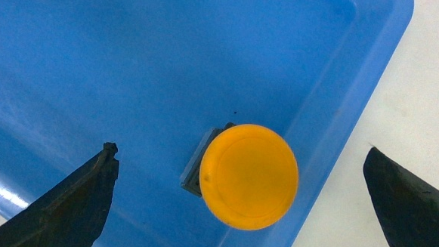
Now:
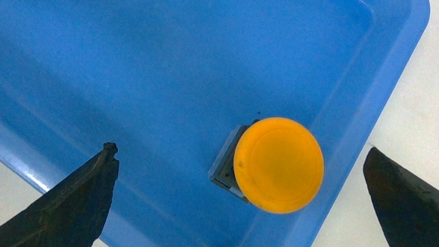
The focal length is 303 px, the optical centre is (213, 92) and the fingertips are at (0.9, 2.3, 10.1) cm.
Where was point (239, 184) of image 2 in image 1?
[205, 200]
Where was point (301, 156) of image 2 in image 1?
[274, 168]
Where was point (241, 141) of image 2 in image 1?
[208, 151]
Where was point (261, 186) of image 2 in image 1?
[229, 201]
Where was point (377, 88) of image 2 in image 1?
[359, 86]
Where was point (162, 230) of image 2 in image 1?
[128, 240]
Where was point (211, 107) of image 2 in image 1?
[185, 107]
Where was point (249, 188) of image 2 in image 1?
[216, 204]
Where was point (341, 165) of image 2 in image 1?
[321, 166]
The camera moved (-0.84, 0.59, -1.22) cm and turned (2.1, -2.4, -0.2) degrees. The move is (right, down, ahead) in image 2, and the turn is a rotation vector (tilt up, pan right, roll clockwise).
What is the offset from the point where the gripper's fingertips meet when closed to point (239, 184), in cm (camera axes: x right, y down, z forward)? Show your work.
In image 1: (205, 200)
Lens distortion: small
Corrected for the turn = (205, 200) rotated by (-2.1, 2.4, 0.2) degrees = (217, 213)
Parallax in y = 213 - 184 = 29 px
Pixels from centre = 213 - 92 = 121 px
Depth = (focal length · move down - pixels from centre · move ahead) / parallax = (303 · 0.59 - 121 · (-1.22)) / 29 = (178.77 - (-147.62)) / 29 = 326.39 / 29 = 11.3 cm
Right of the camera = (x - centre x) · depth / focal length = (239 - 213) · 11.3 / 303 = 1.0 cm
Down from the camera = (y - centre y) · depth / focal length = (184 - 92) · 11.3 / 303 = 3.4 cm
From the fingertips = (right, down, depth) - fingertips = (1.0, 3.4, 11.3) - (0.9, 2.3, 10.1) = (0.1, 1.1, 1.2) cm
Between the fingers? maybe
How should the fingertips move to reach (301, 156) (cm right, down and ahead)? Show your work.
In image 1: (274, 168)
Lens distortion: small
Corrected for the turn = (274, 168) rotated by (-2.1, 2.4, 0.2) degrees = (288, 181)
Parallax in y = 181 - 156 = 25 px
Pixels from centre = 181 - 92 = 89 px
Depth = (focal length · move down - pixels from centre · move ahead) / parallax = (303 · 0.59 - 89 · (-1.22)) / 25 = (178.77 - (-108.58)) / 25 = 287.35 / 25 = 11.5 cm
Right of the camera = (x - centre x) · depth / focal length = (301 - 213) · 11.5 / 303 = 3.3 cm
Down from the camera = (y - centre y) · depth / focal length = (156 - 92) · 11.5 / 303 = 2.4 cm
From the fingertips = (right, down, depth) - fingertips = (3.3, 2.4, 11.5) - (0.9, 2.3, 10.1) = (2.4, 0.1, 1.4) cm
Between the fingers? maybe
